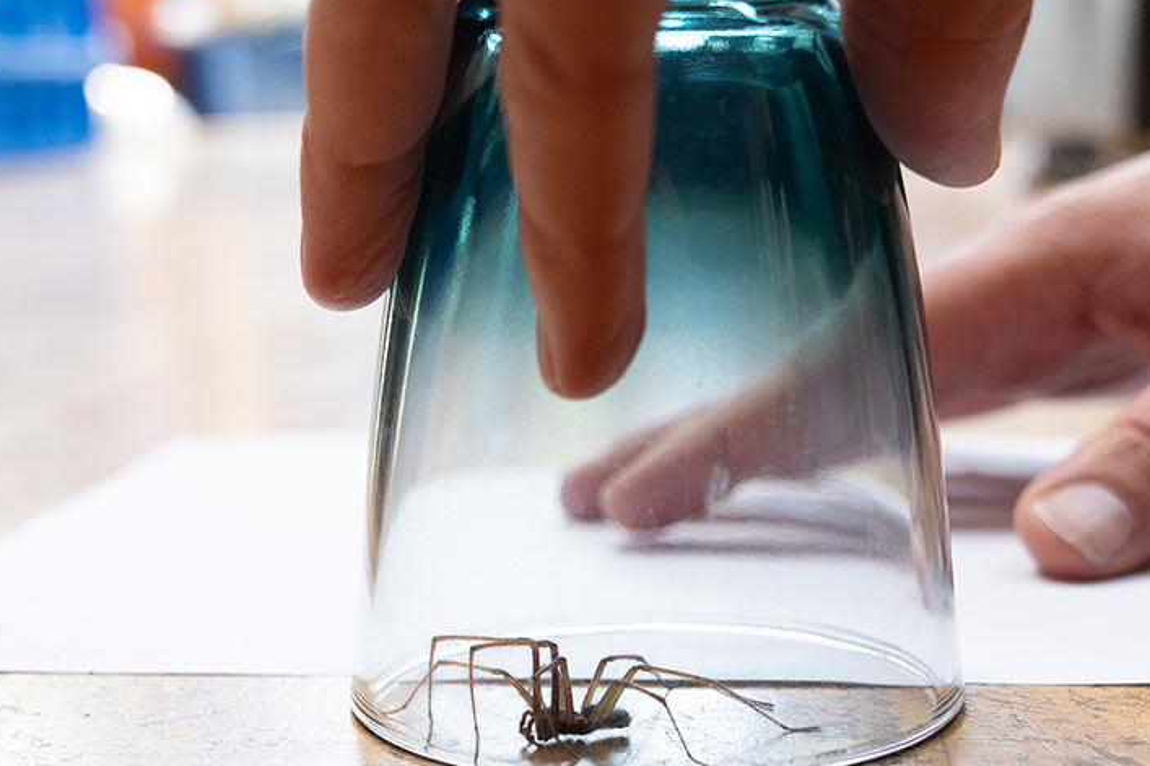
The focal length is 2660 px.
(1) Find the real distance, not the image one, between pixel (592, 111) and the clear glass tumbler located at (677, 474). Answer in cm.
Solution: 7.0 centimetres
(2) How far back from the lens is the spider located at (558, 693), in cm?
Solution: 35.9 centimetres
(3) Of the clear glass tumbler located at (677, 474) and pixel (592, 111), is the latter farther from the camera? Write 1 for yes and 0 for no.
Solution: 0
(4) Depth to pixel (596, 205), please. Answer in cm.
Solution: 31.9 centimetres
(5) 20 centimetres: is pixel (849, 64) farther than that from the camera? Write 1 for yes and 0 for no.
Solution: 1
